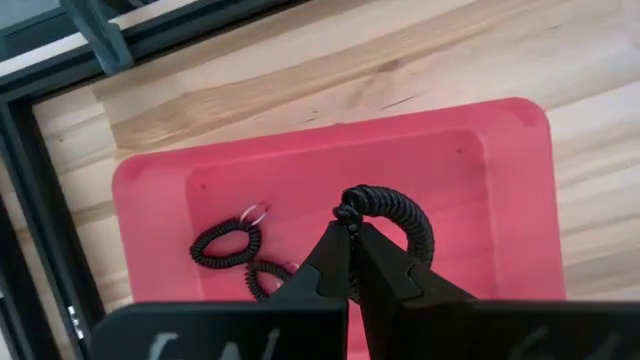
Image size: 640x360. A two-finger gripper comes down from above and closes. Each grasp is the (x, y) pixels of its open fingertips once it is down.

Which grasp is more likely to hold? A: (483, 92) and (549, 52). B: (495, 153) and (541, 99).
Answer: B

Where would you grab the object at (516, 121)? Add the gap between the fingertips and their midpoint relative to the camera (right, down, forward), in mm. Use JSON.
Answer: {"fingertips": [[491, 144], [508, 87]], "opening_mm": 36, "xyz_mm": [110, -41, 199]}

